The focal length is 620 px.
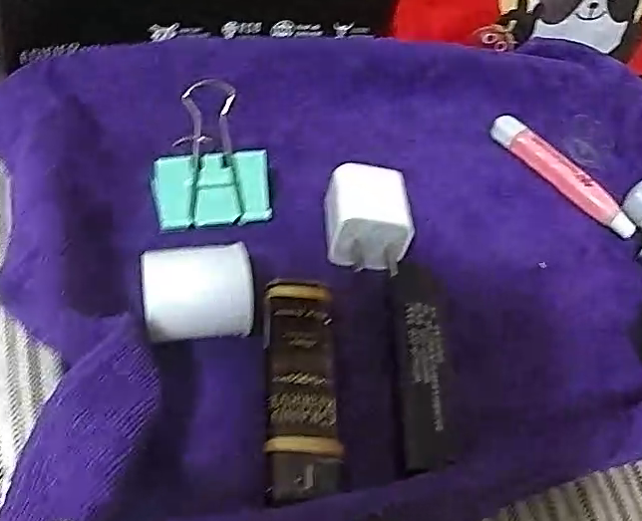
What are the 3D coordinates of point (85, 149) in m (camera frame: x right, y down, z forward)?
(-0.086, -0.044, 0.216)

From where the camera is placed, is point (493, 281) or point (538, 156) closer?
point (493, 281)

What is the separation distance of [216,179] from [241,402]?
8.5cm

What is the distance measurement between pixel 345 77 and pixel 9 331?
189 millimetres

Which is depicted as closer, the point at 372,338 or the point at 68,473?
the point at 68,473

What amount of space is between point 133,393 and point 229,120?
0.510ft

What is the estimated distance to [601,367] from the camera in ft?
0.75

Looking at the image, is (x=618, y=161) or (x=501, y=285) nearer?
(x=501, y=285)

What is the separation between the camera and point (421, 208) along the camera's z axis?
0.26 metres

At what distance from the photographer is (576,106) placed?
33.4 cm

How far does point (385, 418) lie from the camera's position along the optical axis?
19.0 centimetres

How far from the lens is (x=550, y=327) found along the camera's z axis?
0.24 meters

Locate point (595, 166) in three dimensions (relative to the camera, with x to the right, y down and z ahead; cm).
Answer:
(15.8, -5.9, 32.6)

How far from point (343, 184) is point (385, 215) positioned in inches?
0.78

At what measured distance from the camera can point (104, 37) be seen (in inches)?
10.88

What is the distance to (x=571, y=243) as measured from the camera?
0.27m

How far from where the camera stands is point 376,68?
0.29 metres

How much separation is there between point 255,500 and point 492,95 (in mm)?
249

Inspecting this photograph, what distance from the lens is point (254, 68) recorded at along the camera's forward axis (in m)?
0.27

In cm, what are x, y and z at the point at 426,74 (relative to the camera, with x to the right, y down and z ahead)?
(5.5, -9.6, 30.0)

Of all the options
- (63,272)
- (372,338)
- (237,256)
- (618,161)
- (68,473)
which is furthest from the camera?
(618,161)

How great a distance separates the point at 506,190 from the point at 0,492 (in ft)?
0.81

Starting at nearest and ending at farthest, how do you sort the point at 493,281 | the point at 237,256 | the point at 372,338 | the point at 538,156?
the point at 237,256
the point at 372,338
the point at 493,281
the point at 538,156
